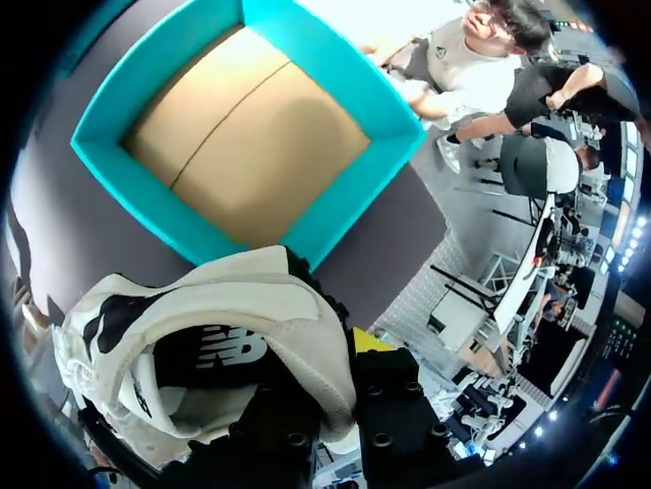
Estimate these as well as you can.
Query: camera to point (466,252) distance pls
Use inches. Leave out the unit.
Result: 75.4
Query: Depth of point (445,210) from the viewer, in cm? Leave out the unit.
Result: 159.4
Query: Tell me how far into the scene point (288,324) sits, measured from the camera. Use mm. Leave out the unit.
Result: 72
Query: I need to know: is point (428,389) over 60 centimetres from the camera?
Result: Yes.
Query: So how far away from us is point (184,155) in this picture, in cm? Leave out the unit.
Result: 24.1
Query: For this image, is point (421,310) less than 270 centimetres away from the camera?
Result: Yes.
